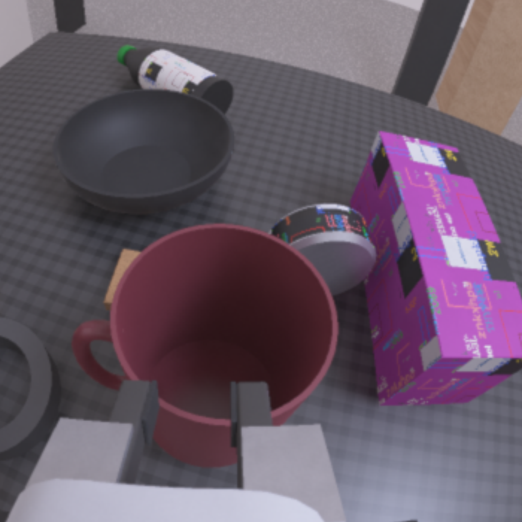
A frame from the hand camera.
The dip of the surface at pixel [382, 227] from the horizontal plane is 90 deg.
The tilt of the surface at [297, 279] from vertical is 0 deg.
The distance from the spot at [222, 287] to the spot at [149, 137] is 261 mm.
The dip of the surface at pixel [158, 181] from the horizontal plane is 0 deg.
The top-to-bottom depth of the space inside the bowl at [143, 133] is 51 mm.
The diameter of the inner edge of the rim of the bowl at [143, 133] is 168 mm.
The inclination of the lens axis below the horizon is 52 deg.
